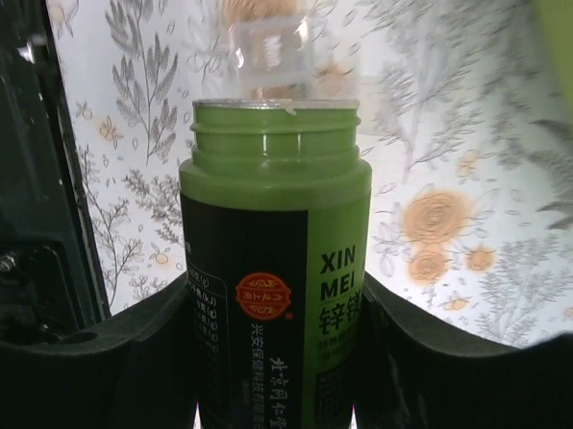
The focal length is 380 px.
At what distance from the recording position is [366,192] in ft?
0.301

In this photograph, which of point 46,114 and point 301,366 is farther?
point 46,114

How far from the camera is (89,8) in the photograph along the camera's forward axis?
0.190 m

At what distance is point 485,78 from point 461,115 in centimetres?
2.3

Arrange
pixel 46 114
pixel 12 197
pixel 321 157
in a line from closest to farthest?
pixel 321 157 < pixel 46 114 < pixel 12 197

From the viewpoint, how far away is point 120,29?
196mm

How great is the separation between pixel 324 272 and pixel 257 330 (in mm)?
21

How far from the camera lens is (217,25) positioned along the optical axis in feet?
0.646

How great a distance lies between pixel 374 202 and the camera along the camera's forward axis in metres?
0.253

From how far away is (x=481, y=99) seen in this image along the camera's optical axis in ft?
0.725

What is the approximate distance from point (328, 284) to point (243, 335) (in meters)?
0.023

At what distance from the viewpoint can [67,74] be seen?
20.5 centimetres

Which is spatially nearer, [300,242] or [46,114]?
[300,242]

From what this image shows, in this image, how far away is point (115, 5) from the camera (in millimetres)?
190

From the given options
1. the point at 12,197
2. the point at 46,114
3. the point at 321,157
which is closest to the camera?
the point at 321,157

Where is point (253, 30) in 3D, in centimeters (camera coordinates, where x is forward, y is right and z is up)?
(19.7, -1.7, 9.6)

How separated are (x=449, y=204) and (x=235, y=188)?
21.6 centimetres

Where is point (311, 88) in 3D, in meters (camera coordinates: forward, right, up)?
(0.215, 0.014, 0.071)

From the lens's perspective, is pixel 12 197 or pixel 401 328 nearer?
pixel 401 328

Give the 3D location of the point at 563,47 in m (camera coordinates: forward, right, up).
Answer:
(0.177, 0.129, 0.078)

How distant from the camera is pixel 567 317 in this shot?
31.6cm

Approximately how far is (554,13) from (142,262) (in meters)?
0.278

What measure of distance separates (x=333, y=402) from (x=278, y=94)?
0.545 feet
